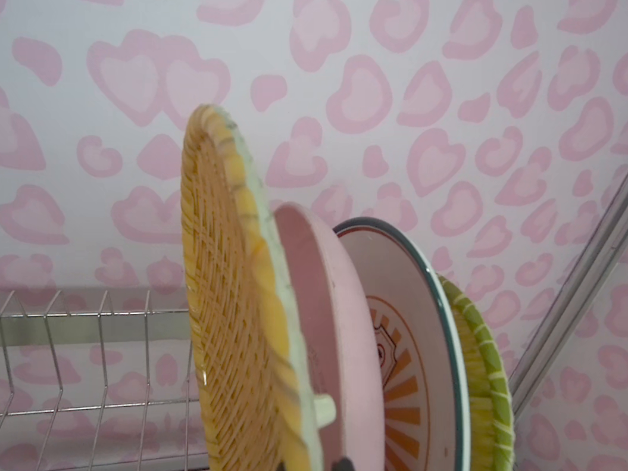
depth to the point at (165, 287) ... 18.4 in
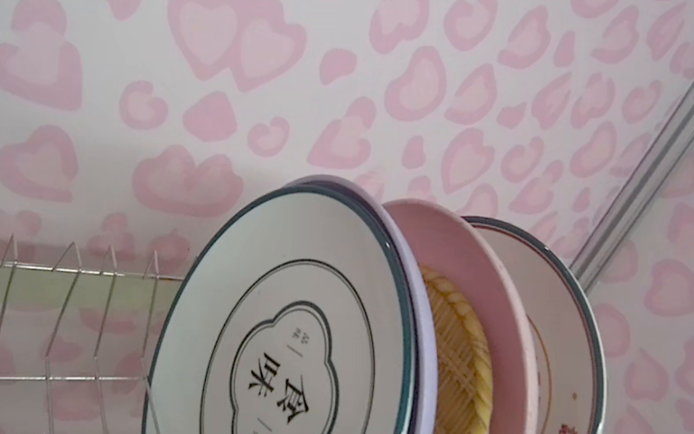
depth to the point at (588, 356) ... 13.0 in
